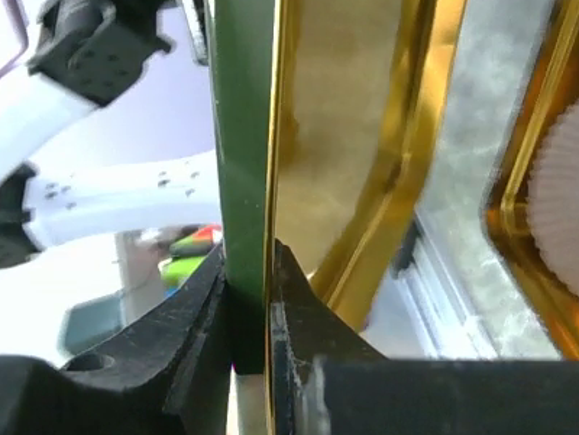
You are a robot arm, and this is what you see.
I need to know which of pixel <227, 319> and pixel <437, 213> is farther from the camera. Farther: pixel <437, 213>
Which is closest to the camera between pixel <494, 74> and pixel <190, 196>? Pixel <494, 74> is closer to the camera.
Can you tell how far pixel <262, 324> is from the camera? Approximately 121 millimetres.
